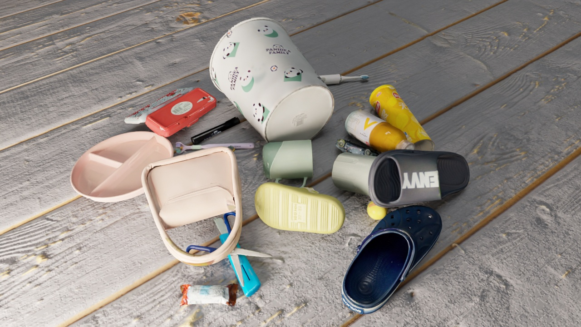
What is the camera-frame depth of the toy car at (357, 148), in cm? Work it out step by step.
Opposite edges: (335, 143), (378, 154)
Actual size across the line of sight: about 10.1 cm
Size in the image = sqrt((378 - 335)^2 + (154 - 143)^2) = 44 px
Focal length: about 420 px
Depth = focal length * actual size / size in the image = 420 * 10.1 / 44 = 96.4 cm
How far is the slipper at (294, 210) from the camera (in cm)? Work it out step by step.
Opposite edges: (254, 202), (345, 216)
Actual size across the line of sight: about 18.3 cm
Size in the image = sqrt((345 - 254)^2 + (216 - 202)^2) = 92 px
Depth = focal length * actual size / size in the image = 420 * 18.3 / 92 = 83.5 cm
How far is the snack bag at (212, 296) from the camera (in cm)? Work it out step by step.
Opposite edges: (181, 290), (237, 290)
Actual size across the line of sight: about 10.0 cm
Size in the image = 237 - 181 = 56 px
Depth = focal length * actual size / size in the image = 420 * 10.0 / 56 = 75.0 cm
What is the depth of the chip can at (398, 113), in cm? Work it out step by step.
Opposite edges: (379, 86), (426, 150)
Actual size across the line of sight: about 18.9 cm
Size in the image = sqrt((426 - 379)^2 + (150 - 86)^2) = 79 px
Depth = focal length * actual size / size in the image = 420 * 18.9 / 79 = 100.5 cm
